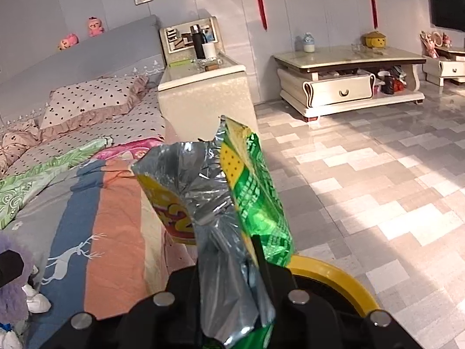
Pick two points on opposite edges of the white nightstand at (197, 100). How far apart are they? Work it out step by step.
True size ≈ 45.0 cm
Edge pixels: (160, 108), (248, 90)
Apparent size = √((248 - 160)² + (108 - 90)²) = 90 px
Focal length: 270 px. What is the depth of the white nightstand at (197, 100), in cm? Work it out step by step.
Depth = focal length · true size / apparent size = 270 · 45.0 / 90 = 135.0 cm
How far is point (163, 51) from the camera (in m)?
1.906
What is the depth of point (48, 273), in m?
0.449
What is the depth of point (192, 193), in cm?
11.1
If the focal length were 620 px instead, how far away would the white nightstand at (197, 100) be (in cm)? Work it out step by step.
Depth = focal length · true size / apparent size = 620 · 45.0 / 90 = 310.0 cm
